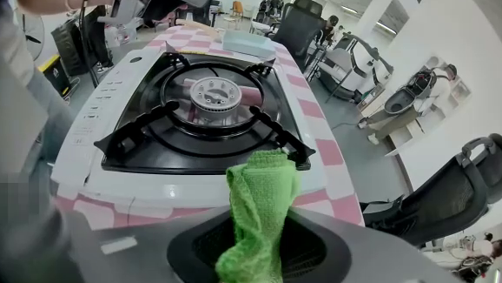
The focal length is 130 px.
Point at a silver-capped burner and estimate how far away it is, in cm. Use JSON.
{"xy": [216, 96], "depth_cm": 16.2}
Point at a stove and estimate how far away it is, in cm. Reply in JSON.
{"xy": [199, 113], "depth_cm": 13.3}
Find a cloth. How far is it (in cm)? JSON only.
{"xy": [262, 185], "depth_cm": 8.0}
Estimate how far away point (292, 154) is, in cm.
13.8
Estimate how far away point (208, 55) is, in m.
0.200
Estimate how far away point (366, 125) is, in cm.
184.6
